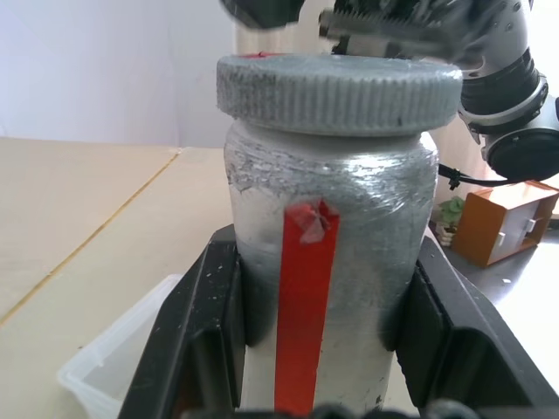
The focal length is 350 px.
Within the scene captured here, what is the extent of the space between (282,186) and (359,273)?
0.071 ft

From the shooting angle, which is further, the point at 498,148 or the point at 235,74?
the point at 498,148

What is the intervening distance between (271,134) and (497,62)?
266mm

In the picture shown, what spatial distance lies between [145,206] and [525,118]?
0.427 meters

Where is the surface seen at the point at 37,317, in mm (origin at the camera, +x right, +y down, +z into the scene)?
(-197, 87, 276)

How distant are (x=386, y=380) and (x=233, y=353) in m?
0.047

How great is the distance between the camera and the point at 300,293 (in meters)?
0.064

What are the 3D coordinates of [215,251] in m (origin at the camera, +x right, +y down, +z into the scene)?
(-0.014, 0.009, 0.076)

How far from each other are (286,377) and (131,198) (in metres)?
0.456

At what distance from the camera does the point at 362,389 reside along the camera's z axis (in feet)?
0.268

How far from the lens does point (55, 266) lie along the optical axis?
0.336 metres

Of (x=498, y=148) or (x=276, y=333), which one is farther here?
(x=498, y=148)

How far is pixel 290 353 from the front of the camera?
0.071 metres

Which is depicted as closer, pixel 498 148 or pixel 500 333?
pixel 500 333

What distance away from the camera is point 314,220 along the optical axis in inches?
2.33

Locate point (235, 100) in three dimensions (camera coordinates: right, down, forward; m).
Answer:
(-0.008, -0.019, 0.061)

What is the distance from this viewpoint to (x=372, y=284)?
0.066 m

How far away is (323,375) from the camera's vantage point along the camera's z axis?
0.076 metres

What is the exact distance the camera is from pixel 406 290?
7.3cm

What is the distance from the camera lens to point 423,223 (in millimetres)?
68

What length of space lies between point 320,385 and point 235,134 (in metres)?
0.058
